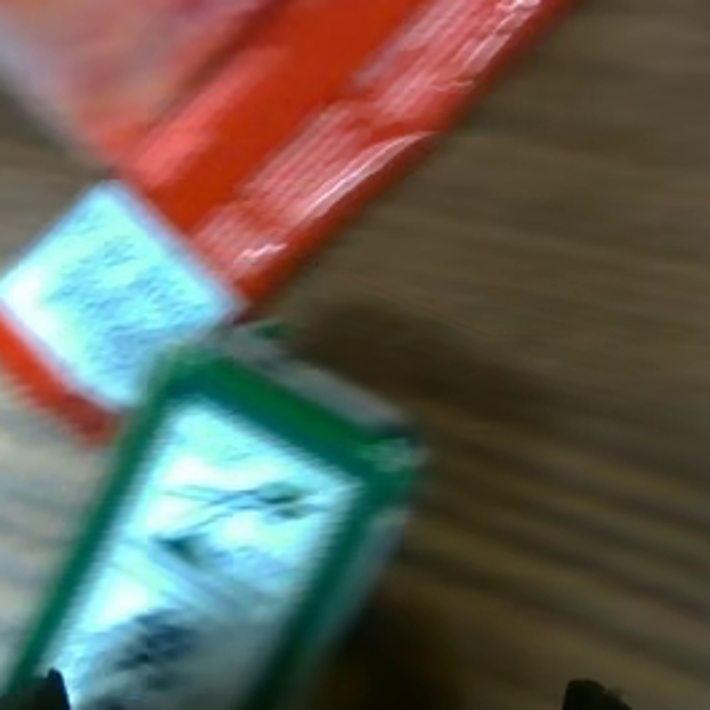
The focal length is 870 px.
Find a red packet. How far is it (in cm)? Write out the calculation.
Pixel: (352, 73)
Edges: (230, 57), (368, 196)
Apparent span = √((368 - 230)² + (196 - 57)²) = 196 px
Actual span ≈ 2.8 cm
Distance = focal length × actual span / apparent span = 870 × 2.8 / 196 = 12.4 cm
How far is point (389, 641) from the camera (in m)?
0.120
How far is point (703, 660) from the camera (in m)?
0.113
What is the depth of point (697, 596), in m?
0.114
